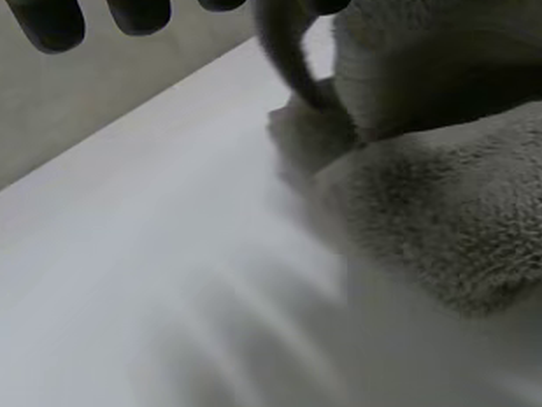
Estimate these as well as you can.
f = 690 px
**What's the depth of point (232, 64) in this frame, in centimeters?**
~63.3 centimeters

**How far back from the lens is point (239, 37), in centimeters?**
~67.9 centimeters

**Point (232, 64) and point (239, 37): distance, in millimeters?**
~58 millimeters

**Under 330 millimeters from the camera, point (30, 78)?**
No

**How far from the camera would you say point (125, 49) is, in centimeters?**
~64.3 centimeters

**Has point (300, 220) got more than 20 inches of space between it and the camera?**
No

